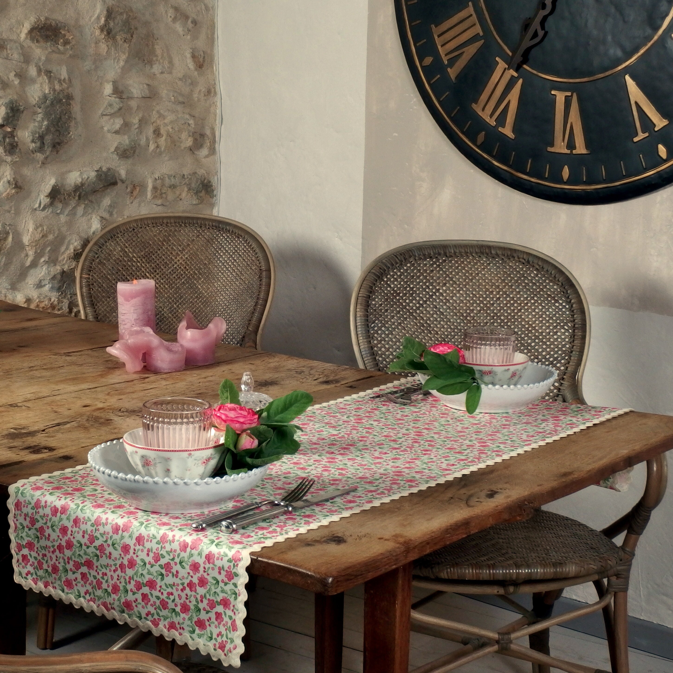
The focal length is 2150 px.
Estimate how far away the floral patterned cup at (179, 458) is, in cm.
333.2
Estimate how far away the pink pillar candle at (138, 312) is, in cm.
423.3
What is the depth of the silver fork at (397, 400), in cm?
391.8
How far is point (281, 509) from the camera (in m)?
3.34
